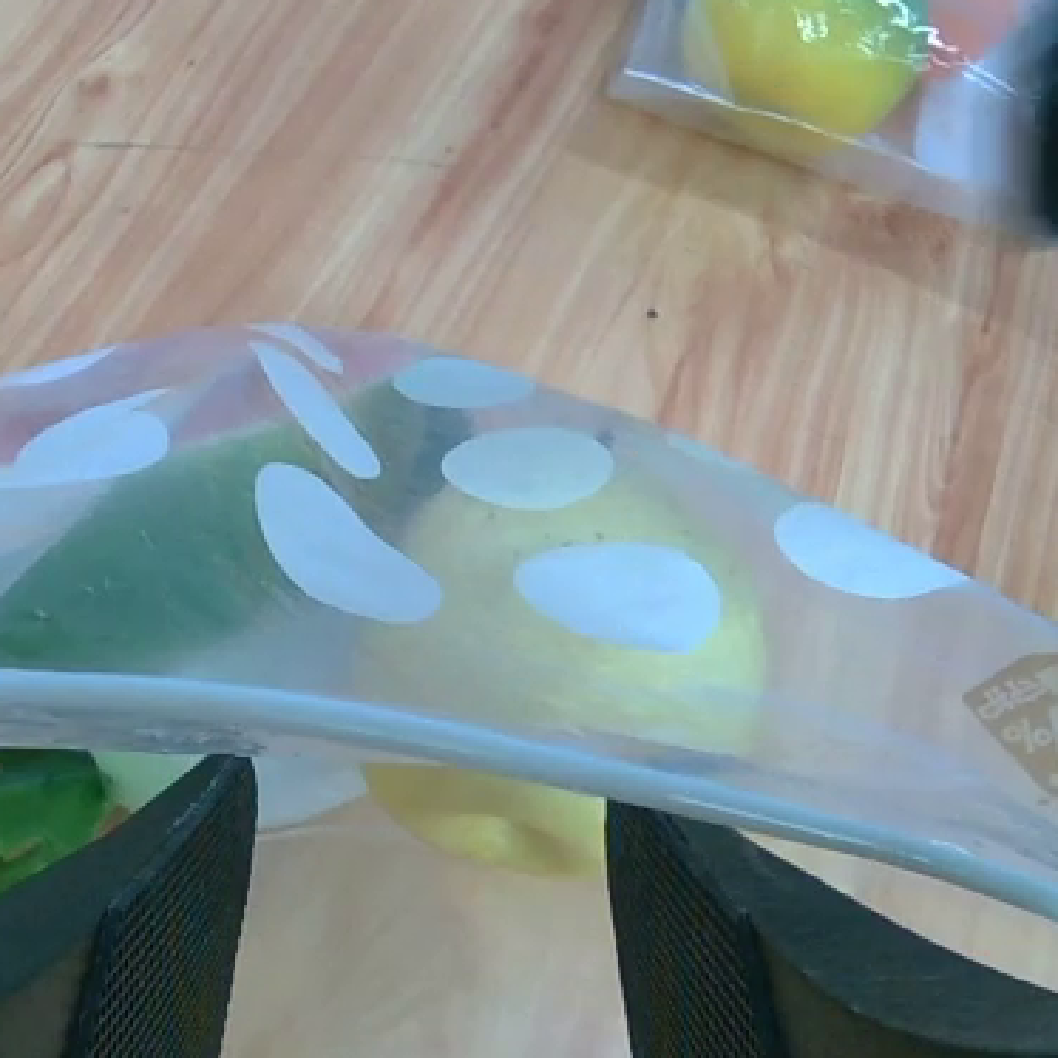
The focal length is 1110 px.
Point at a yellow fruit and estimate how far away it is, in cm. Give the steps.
Pixel: (809, 38)
Edge pixels: (685, 55), (928, 55)
Apparent span = 928 - 685 = 243 px
Real span: about 7.4 cm
Distance = focal length * real span / apparent span = 1110 * 7.4 / 243 = 33.8 cm
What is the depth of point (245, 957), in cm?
25.9
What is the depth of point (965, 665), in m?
0.142
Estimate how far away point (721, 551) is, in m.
0.164
